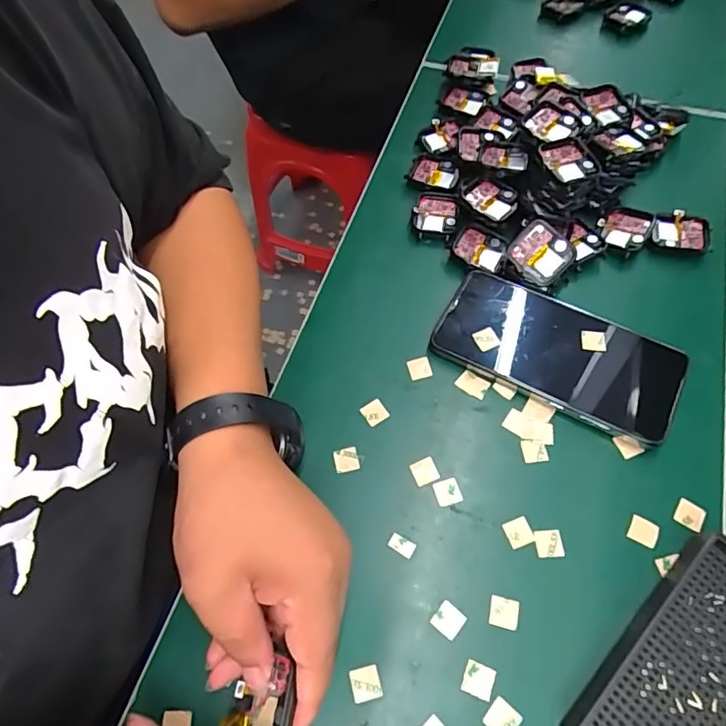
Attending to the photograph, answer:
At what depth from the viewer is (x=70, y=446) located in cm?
23.3

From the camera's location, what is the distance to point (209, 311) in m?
0.32

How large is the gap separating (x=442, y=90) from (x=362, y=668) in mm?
490

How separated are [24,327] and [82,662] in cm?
17.2

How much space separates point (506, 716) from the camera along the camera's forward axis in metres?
0.27

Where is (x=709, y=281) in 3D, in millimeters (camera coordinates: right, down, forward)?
(268, -63, 392)

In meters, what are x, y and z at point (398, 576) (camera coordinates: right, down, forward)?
(0.021, 0.127, 0.302)

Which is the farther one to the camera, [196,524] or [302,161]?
[302,161]

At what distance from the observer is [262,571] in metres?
0.23

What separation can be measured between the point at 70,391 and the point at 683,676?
1.087 ft

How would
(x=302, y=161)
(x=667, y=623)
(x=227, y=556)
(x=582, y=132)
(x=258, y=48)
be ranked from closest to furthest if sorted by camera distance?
1. (x=227, y=556)
2. (x=667, y=623)
3. (x=582, y=132)
4. (x=258, y=48)
5. (x=302, y=161)

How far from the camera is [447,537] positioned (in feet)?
1.02

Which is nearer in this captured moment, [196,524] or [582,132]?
[196,524]

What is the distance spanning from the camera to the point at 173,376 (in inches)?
11.79

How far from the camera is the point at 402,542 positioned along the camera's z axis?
31.0 cm

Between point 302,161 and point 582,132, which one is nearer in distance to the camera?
point 582,132

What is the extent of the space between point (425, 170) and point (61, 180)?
0.31 meters

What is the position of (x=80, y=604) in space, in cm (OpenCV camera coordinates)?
(-14.3, 12.2, 25.7)

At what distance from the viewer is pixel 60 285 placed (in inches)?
8.36

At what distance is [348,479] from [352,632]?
88 mm

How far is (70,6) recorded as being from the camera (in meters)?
0.23

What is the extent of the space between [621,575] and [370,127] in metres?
0.74

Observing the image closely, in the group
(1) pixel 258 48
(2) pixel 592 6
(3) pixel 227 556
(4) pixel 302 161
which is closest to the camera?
(3) pixel 227 556
